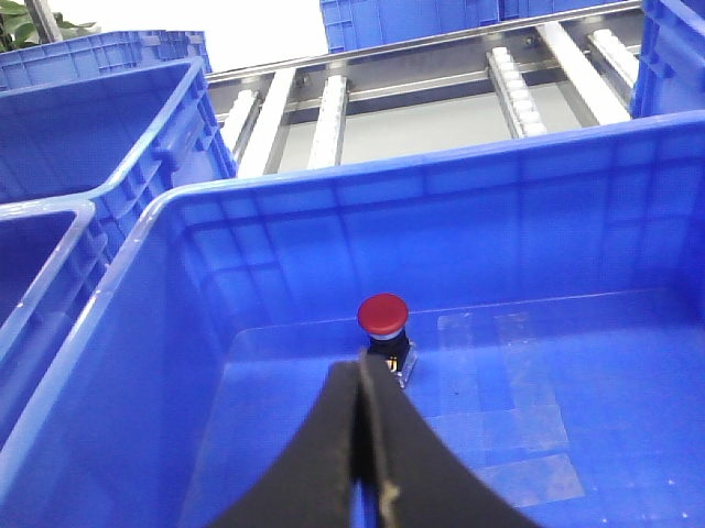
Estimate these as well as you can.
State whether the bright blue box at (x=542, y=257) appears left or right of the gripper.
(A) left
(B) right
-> B
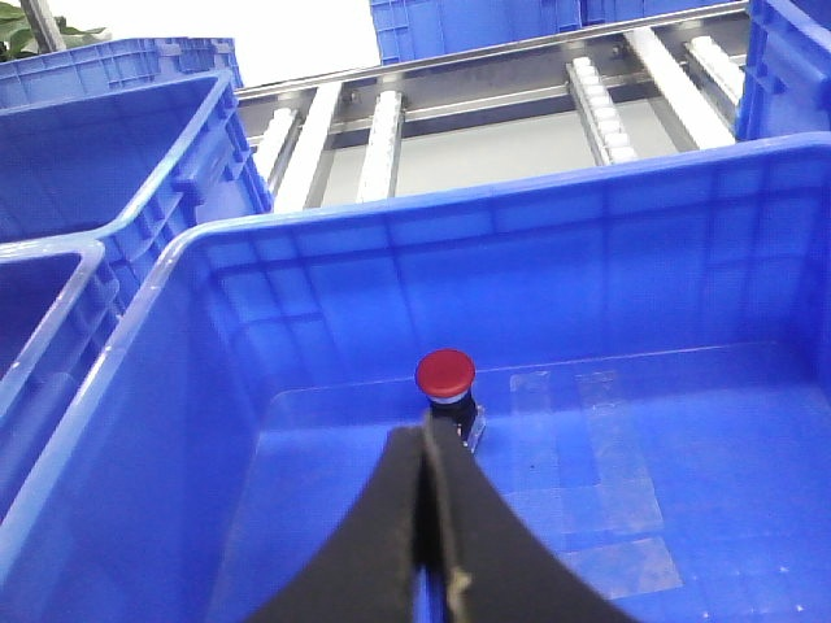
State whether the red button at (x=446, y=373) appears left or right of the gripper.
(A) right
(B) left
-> A
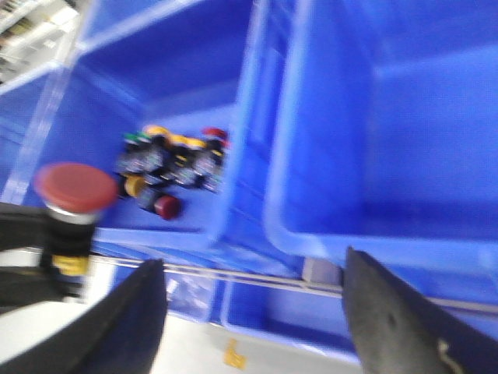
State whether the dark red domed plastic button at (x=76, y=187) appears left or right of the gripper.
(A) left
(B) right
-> A
